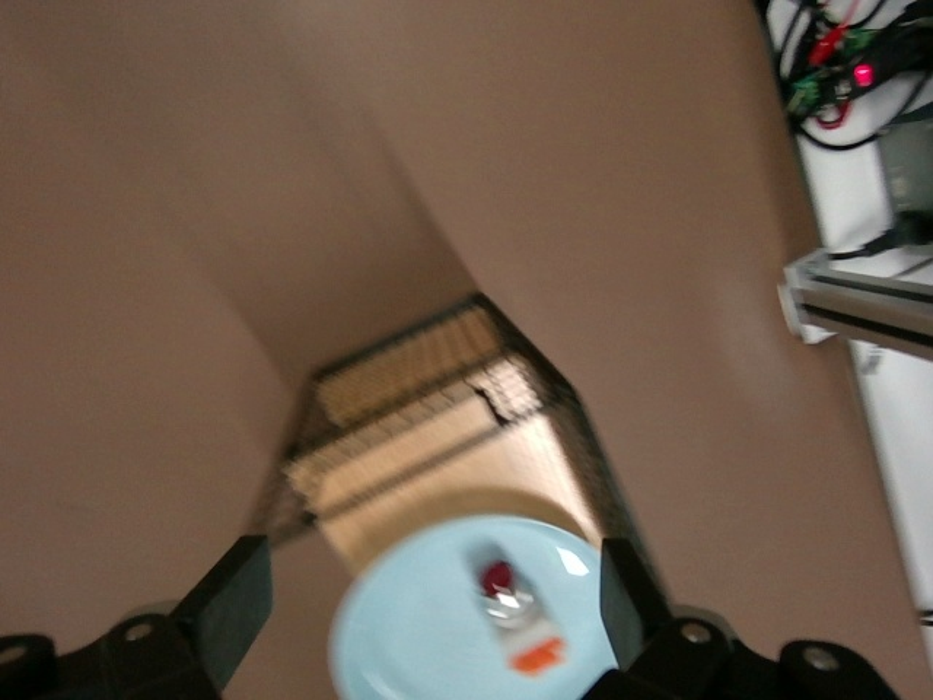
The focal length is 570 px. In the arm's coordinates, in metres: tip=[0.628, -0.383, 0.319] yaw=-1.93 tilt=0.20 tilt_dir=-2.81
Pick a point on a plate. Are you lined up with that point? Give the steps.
Plate: at (413, 633)
Going straight down, the gripper lands at: (415, 398)
Error right in the image ≈ -0.008 m
Error up in the image ≈ -0.159 m
Image right, in the arm's axes = (cos(yaw), sin(yaw)) = (cos(-1.93), sin(-1.93)) = (-0.352, -0.936)
Image up, in the arm's axes = (-sin(yaw), cos(yaw)) = (0.936, -0.352)
Move = error right · image right + error up · image up = -0.008 · (-0.352, -0.936) + (-0.159) · (0.936, -0.352) = (-0.146, 0.063) m
Target = tip + move = (0.628, -0.383) + (-0.146, 0.063) = (0.482, -0.320) m
Length of the move = √((-0.146)² + 0.063²) = 0.159 m
Lined up (within 0.02 m)? 0.159 ≥ 0.02, so no
